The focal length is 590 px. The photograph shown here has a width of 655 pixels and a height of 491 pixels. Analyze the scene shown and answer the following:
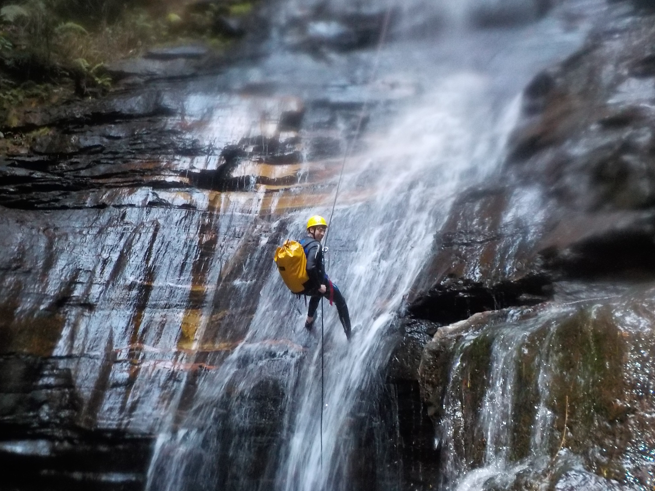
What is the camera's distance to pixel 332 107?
34.1 feet

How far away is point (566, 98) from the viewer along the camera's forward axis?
6860 millimetres

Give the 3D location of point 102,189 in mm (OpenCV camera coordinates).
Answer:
(-3209, -795, 8264)

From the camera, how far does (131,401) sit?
6.34 meters

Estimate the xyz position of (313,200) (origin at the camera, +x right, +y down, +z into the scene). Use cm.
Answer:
(-21, -64, 838)

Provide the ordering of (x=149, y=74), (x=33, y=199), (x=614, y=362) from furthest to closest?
(x=149, y=74)
(x=33, y=199)
(x=614, y=362)

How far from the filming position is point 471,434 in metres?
4.03

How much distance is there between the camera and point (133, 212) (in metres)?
7.99

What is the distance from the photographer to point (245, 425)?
235 inches

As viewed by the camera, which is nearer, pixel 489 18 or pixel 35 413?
pixel 35 413

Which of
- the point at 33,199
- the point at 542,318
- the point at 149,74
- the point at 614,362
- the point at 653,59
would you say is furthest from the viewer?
the point at 149,74

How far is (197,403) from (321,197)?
3469mm

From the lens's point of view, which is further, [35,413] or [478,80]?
[478,80]

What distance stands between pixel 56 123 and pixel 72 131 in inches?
17.3

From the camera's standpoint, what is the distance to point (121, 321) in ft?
22.8

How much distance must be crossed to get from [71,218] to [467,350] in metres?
5.82

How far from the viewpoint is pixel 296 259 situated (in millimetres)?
5678

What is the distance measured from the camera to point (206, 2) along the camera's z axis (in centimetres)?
1309

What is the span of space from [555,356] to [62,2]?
1263 centimetres

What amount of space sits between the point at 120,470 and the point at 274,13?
34.3 feet

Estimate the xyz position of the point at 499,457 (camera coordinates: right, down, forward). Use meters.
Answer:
(1.08, 1.33, 3.74)

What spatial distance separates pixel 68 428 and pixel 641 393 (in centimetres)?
565

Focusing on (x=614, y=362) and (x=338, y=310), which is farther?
(x=338, y=310)
